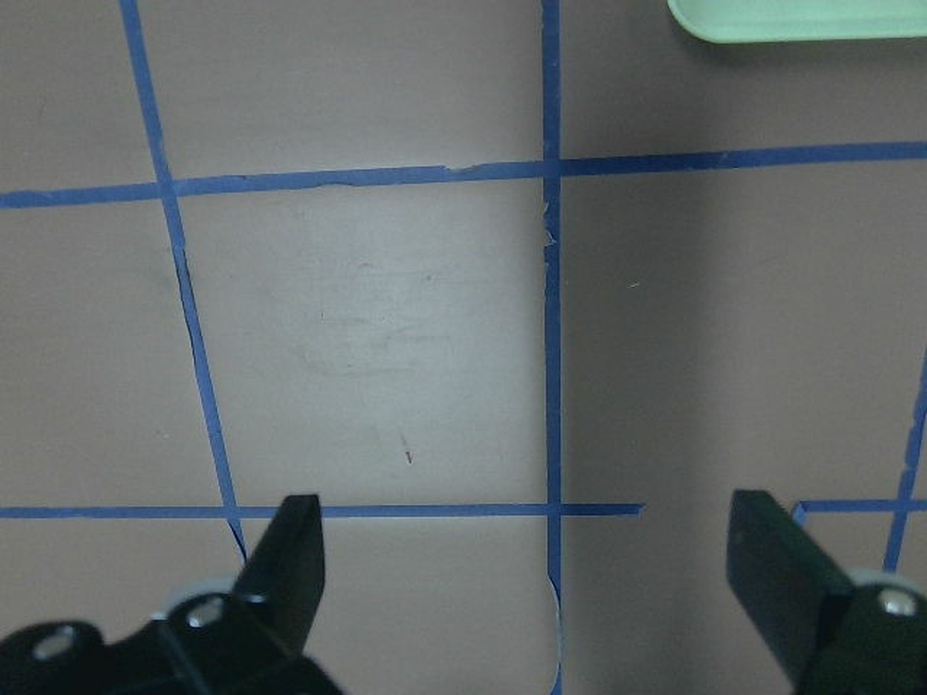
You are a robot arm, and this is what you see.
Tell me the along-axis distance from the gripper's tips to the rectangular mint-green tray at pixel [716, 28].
About 25.2 cm, forward only.
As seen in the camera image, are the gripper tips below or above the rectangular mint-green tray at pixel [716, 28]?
In the camera image, the gripper tips are below the rectangular mint-green tray at pixel [716, 28].
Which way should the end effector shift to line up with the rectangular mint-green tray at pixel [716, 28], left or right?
Looks like right.
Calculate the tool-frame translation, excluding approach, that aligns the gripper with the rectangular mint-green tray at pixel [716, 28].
The gripper should go 11.4 cm to the right and 16.5 cm up.
